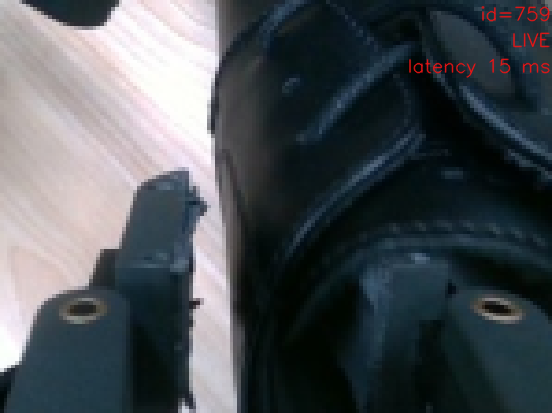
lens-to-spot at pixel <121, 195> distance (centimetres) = 21.2
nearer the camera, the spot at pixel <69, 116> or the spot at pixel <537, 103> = spot at pixel <537, 103>
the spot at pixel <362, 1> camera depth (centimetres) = 10.2
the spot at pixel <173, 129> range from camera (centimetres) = 21.6
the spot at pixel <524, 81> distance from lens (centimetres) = 8.7
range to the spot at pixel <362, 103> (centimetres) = 8.6
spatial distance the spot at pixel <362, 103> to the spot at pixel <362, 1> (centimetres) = 2.7
